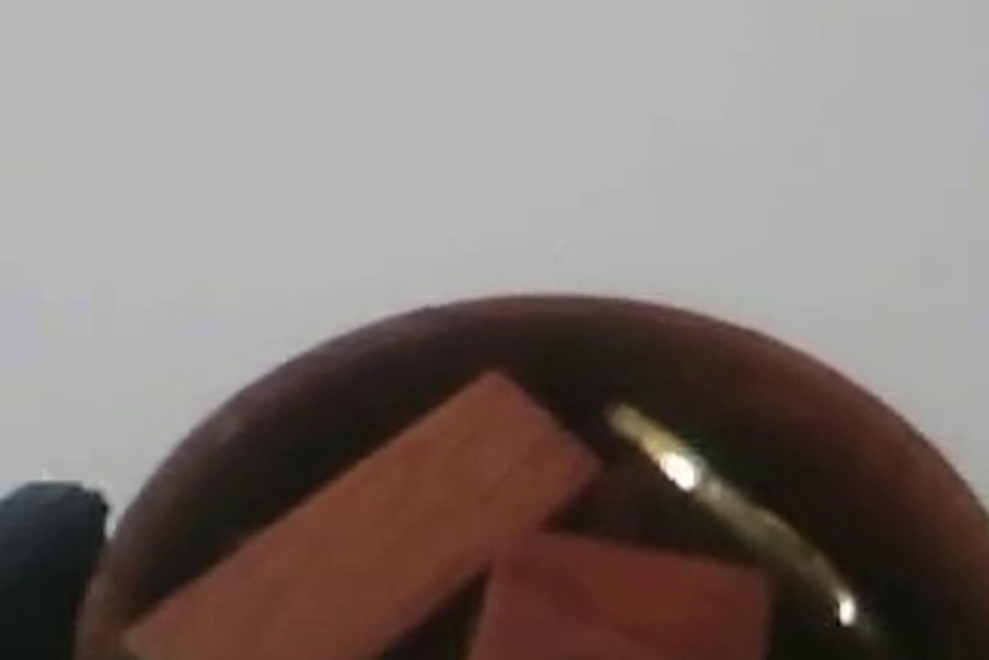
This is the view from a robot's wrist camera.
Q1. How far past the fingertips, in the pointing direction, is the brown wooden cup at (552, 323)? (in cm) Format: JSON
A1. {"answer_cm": 1.1}

